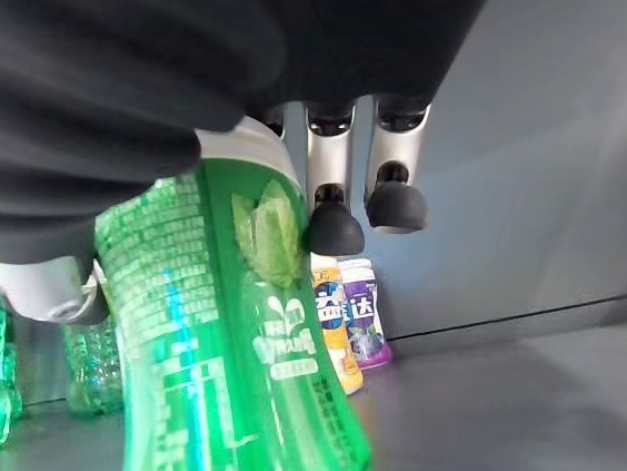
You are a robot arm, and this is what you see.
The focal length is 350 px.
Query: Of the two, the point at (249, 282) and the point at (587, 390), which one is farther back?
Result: the point at (587, 390)
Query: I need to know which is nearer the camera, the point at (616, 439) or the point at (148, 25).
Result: the point at (148, 25)
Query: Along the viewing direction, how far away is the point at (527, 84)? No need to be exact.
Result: 29 centimetres
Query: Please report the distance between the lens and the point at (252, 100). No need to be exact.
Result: 7 centimetres
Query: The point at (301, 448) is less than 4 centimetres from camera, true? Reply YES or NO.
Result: NO
